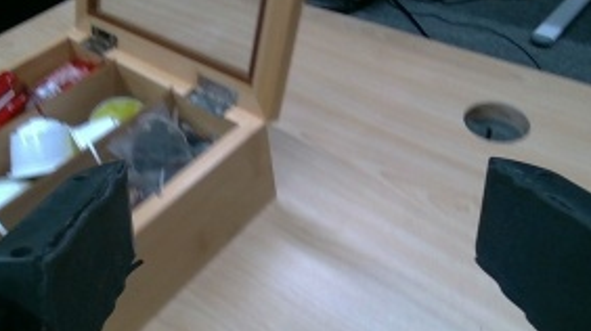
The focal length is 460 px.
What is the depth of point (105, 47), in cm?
37.4
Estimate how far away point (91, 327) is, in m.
0.07
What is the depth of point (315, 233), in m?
0.31
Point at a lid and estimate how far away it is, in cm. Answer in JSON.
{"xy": [200, 13], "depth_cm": 33.9}
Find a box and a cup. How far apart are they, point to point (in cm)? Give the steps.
Box: at (219, 91), depth: about 30.9 cm
Cup: at (42, 143), depth: about 30.1 cm
Offset in the image plane: about 12.1 cm
Depth offset = 30.9 - 30.1 = 0.8 cm
Total distance = sqrt(offset in the image plane^2 + depth offset^2) = sqrt(12.1^2 + 0.8^2) = 12.1 cm
